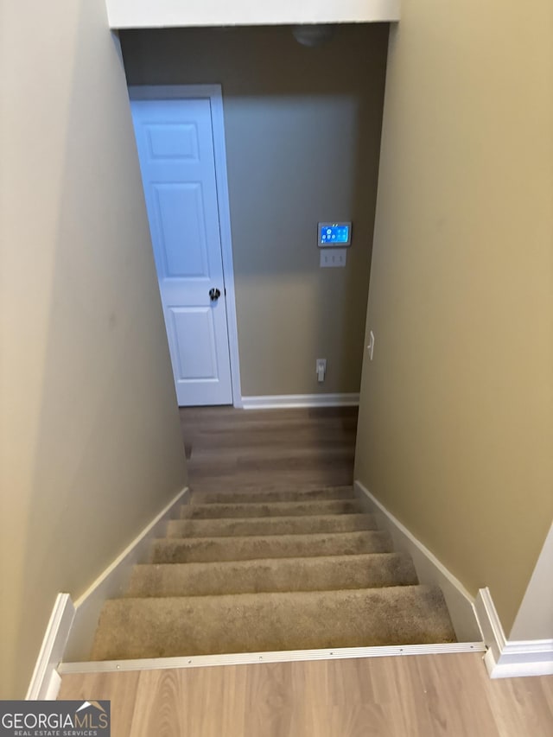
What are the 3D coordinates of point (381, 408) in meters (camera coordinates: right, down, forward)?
(0.47, 0.18, 2.26)

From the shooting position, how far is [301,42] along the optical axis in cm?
251

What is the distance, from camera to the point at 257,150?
3.03 meters

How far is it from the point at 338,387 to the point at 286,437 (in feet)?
1.91

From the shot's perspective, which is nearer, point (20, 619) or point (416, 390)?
point (20, 619)

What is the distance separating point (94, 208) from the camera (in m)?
1.53

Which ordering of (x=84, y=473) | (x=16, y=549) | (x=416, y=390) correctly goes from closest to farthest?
(x=16, y=549) → (x=84, y=473) → (x=416, y=390)

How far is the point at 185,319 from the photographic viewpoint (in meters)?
3.57

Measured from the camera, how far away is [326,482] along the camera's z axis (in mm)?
3334

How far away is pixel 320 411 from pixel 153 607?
99.0 inches

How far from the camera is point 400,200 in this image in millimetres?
1836

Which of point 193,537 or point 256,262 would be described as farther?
point 256,262

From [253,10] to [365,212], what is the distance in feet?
5.41

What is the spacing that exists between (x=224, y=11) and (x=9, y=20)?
912mm

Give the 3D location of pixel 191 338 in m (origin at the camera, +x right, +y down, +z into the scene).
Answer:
(-0.62, -0.22, 3.65)

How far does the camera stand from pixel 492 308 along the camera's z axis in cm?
118

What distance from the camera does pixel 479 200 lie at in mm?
1210

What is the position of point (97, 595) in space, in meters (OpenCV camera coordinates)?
(-0.56, 0.71, 1.56)

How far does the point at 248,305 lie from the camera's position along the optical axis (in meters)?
3.53

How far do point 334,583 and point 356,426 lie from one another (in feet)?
6.85

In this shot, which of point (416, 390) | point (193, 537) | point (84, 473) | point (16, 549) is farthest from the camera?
point (193, 537)

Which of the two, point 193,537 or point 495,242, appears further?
point 193,537

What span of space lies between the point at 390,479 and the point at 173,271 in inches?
81.0
